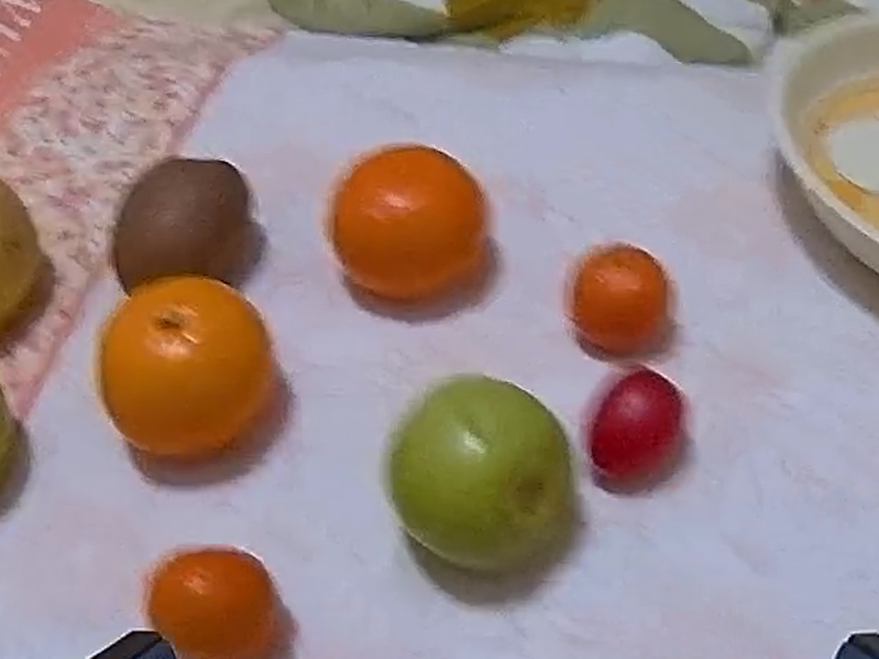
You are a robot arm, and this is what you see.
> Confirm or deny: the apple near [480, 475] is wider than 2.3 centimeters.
yes
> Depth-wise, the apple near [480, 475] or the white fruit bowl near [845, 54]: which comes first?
apple
